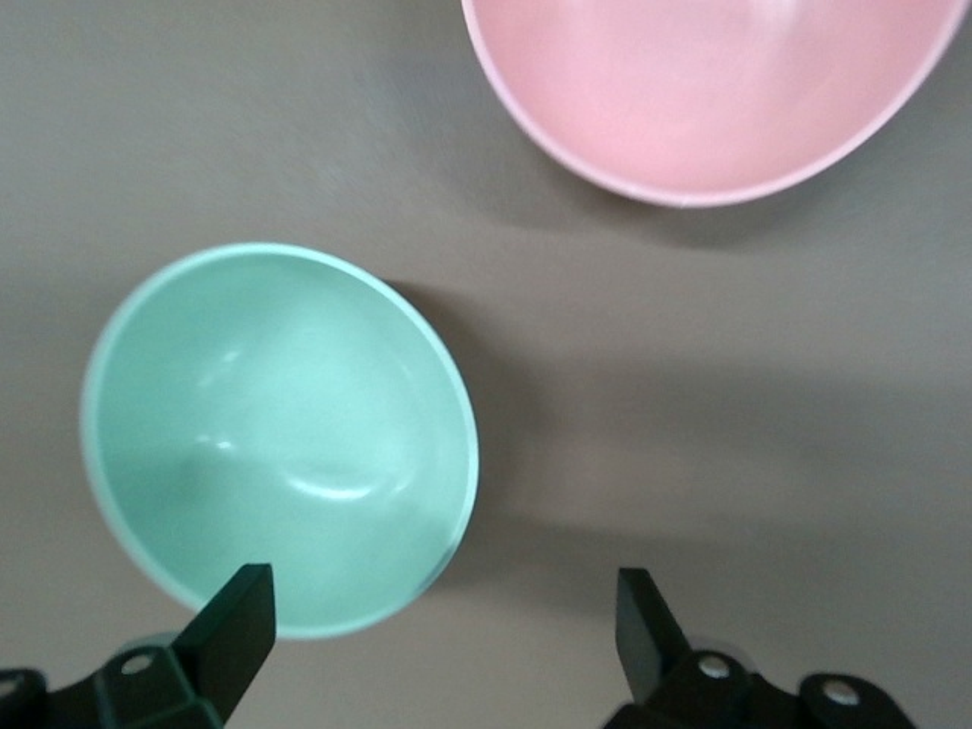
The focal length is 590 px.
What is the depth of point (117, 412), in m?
0.203
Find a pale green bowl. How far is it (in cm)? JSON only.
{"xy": [278, 413], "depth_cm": 23.9}
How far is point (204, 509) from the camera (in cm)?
22.4
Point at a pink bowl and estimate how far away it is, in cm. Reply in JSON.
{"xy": [673, 102], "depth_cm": 20.3}
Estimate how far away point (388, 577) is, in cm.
21.2
